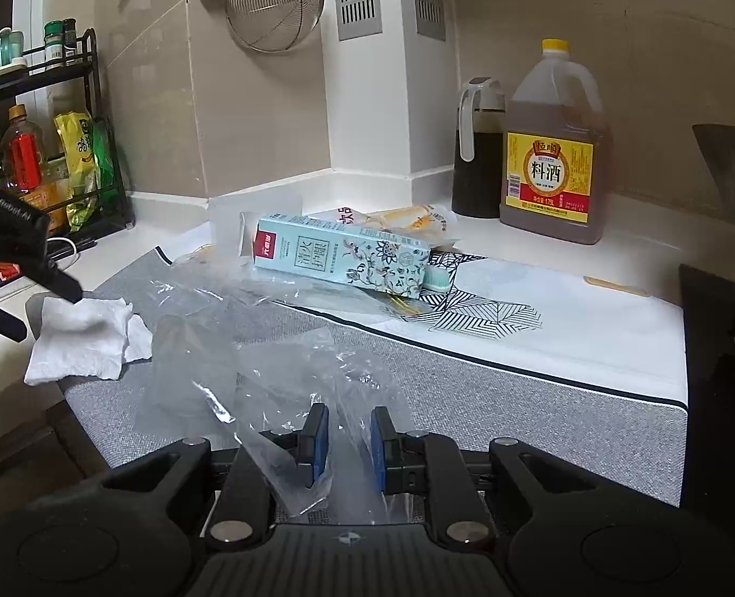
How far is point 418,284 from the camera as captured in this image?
304mm

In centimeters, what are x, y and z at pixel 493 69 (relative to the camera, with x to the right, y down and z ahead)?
(19.6, -35.5, 52.8)

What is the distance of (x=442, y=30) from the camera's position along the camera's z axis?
0.51 m

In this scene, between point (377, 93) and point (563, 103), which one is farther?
point (377, 93)

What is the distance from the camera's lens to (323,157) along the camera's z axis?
604 mm

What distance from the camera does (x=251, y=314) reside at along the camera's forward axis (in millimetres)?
285

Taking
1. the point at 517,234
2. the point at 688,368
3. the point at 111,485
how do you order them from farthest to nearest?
the point at 517,234, the point at 688,368, the point at 111,485

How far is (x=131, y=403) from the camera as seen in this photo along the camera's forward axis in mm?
185

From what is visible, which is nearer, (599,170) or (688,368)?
(688,368)

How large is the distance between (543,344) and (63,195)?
2.472ft

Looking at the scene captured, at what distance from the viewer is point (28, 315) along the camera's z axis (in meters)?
0.28

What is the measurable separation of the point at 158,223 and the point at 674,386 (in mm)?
679

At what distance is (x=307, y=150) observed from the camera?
0.57m

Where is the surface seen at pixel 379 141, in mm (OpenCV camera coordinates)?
(18, -226, 549)

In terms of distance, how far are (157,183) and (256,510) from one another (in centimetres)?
63.2

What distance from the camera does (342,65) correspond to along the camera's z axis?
528mm

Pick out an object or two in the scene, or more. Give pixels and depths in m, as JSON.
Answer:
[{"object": "light blue carton", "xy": [344, 257], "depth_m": 0.301}, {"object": "mat", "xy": [514, 397], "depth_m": 0.198}, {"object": "dark sauce jug", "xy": [478, 150], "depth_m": 0.498}, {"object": "snack wrapper", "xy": [408, 216], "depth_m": 0.390}, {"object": "cooking wine jug", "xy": [549, 150], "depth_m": 0.423}]

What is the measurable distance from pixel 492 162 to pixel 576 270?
0.672 feet
